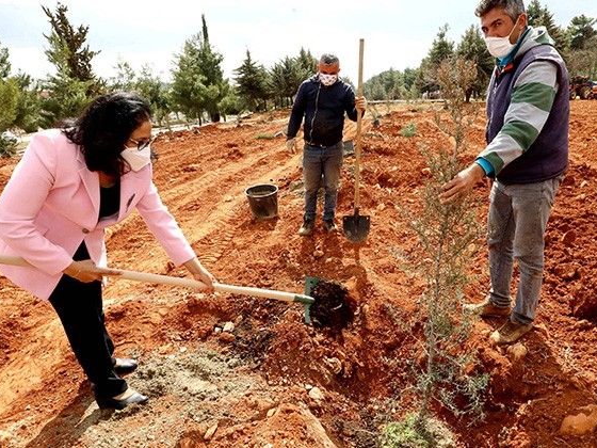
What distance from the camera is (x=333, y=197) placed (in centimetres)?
463

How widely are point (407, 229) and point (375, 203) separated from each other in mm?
987

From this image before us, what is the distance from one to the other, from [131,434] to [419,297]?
238 centimetres

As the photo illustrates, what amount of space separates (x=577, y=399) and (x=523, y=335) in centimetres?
53

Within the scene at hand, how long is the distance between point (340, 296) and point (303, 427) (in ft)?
4.24

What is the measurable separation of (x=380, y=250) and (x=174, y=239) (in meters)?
2.53

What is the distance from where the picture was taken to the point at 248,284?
3716mm

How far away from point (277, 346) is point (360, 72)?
279 cm

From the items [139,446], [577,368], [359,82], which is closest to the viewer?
[139,446]

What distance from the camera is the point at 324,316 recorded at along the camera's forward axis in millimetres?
3106

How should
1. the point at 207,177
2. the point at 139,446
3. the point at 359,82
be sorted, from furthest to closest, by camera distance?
1. the point at 207,177
2. the point at 359,82
3. the point at 139,446

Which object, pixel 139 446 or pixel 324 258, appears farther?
pixel 324 258

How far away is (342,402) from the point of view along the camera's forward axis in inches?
102

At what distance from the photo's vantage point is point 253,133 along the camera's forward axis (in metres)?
15.1

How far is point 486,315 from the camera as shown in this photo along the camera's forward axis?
123 inches

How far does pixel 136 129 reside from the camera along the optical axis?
1866 millimetres

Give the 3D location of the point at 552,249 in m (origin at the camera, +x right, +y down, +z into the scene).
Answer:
(2.54, 0.25, 4.01)

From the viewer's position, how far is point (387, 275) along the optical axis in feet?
12.5

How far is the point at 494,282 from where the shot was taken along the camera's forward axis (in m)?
3.04

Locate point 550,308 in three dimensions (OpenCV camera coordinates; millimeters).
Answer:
(2050, 690, 3259)

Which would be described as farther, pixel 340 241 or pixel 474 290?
pixel 340 241

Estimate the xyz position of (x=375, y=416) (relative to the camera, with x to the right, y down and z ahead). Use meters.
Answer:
(0.50, 1.25, 2.57)
